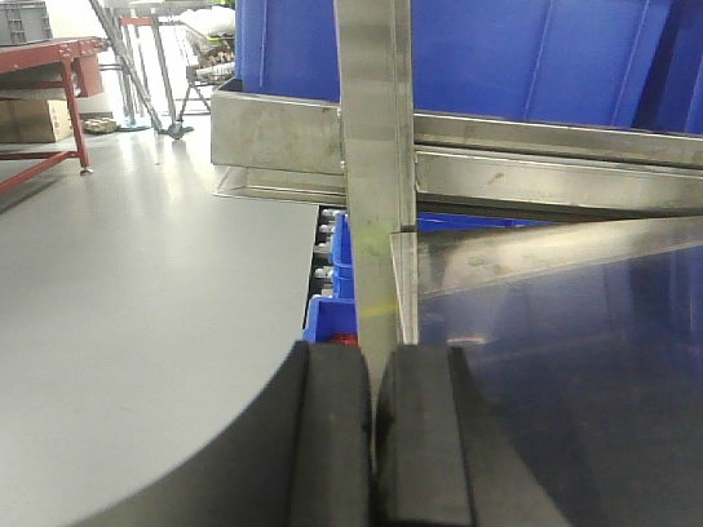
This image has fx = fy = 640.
Can you tell me which is farther away, the point at (522, 97) or the point at (498, 353)?

The point at (522, 97).

camera to the point at (5, 320) distance pls
Measure in inches.

86.1 in.

So how far is the point at (300, 444) from the point at (5, 320)? Measure in inches.

94.5 in.

What's the camera depth reading for the point at (300, 444)? Measure in inches.

3.4 in.

Distance to the point at (393, 47) exceeds distance to the point at (463, 432) by how much? Measure in inches.

16.9 in.

How far is the point at (36, 406) from where the picture was taken? Measure in inches.

69.0 in.

What distance is there between the point at (498, 353) and the point at (36, 406)? Measure in inches.

66.6 in.

Measure the straight-line distance from the point at (463, 432) to the point at (393, 47). Measure in inches.

18.6 in.

